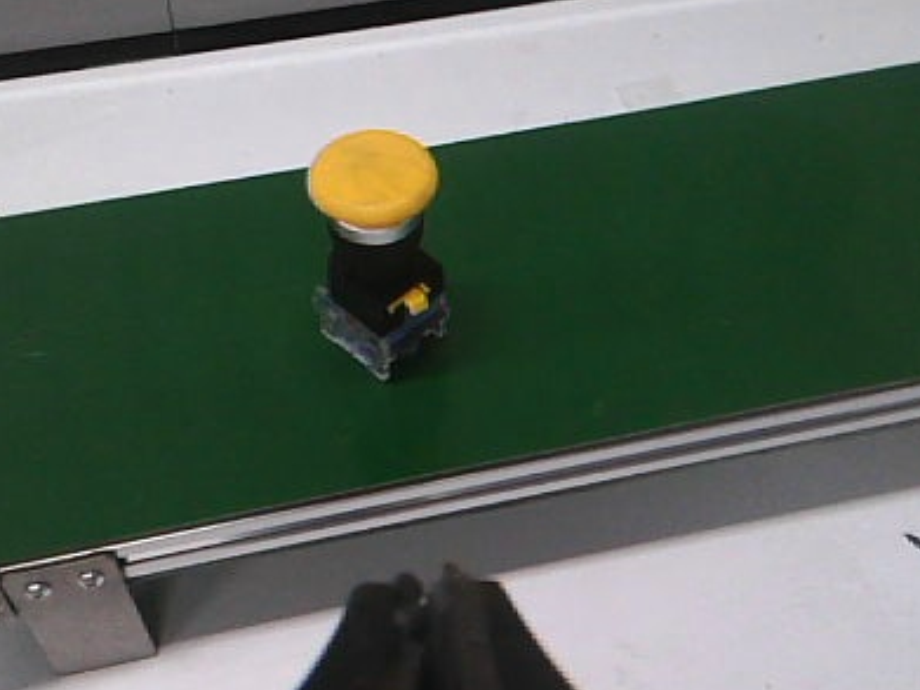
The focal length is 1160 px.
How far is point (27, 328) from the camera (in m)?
0.399
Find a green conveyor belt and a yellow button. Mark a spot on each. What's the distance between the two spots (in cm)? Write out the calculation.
Green conveyor belt: at (85, 375), depth ~ 38.7 cm
Yellow button: at (372, 180), depth ~ 33.8 cm
Gap across the image ~ 11.3 cm
Depth gap = 38.7 - 33.8 = 4.9 cm
Straight-line distance = sqrt(gap across the image**2 + depth gap**2) = sqrt(11.3**2 + 4.9**2) = 12.3 cm
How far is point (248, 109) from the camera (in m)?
0.574
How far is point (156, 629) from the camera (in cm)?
40.8
